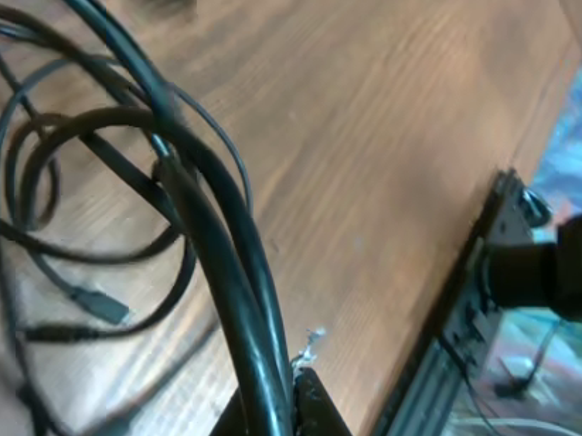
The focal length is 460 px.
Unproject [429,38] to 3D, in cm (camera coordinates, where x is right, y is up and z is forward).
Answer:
(15.1, 19.5, 50.2)

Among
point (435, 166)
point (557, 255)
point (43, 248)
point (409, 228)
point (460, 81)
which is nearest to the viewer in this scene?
point (43, 248)

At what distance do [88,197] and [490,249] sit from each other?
1.209ft

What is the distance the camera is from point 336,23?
414 mm

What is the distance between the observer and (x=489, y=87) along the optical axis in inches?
22.31

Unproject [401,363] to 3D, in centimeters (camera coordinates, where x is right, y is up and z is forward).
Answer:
(9.7, -12.7, 40.2)

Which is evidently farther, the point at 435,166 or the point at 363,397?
the point at 435,166

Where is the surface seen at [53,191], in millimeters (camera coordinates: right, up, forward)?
(-131, 14, 252)

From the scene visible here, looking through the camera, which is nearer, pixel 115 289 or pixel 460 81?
pixel 115 289

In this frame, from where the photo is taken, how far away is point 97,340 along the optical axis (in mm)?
255

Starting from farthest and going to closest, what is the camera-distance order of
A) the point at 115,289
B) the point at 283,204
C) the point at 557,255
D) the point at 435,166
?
the point at 435,166 > the point at 557,255 > the point at 283,204 > the point at 115,289

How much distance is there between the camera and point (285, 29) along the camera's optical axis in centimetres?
37.5

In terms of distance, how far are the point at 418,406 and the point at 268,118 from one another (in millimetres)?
264

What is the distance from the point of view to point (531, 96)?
635mm

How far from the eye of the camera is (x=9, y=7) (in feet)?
0.826

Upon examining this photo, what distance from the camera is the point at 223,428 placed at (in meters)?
0.065

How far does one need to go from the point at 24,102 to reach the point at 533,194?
522mm

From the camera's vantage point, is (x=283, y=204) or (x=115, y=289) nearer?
(x=115, y=289)

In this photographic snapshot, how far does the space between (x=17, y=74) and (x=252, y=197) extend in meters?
0.161

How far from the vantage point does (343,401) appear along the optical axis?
1.170 feet

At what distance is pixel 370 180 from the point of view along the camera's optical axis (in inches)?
16.19

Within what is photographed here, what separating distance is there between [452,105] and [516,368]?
1.251 meters

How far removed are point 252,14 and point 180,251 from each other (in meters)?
0.193
